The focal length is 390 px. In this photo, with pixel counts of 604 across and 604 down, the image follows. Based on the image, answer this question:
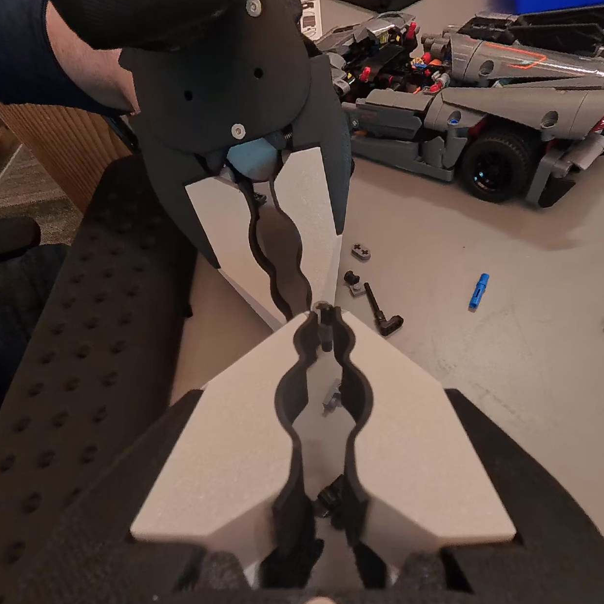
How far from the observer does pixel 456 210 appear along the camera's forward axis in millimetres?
278

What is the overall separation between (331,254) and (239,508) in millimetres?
151

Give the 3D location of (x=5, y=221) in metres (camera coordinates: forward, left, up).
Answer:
(0.585, 0.402, 0.103)

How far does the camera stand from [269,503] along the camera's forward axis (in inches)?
2.54

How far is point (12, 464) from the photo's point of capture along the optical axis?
0.679ft

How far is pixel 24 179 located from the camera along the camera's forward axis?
6.789ft

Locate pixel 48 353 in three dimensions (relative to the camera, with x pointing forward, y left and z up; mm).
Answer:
(249, 154, -34)

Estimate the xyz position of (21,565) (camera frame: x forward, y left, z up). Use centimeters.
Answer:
(16.9, 12.4, -11.8)

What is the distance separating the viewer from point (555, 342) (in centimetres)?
19.9

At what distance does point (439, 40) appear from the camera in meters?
0.29

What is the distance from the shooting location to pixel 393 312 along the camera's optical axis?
236 millimetres

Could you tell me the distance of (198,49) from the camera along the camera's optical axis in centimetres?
17.3

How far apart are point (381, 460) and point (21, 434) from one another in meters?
0.22

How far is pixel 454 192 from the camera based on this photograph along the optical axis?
290mm
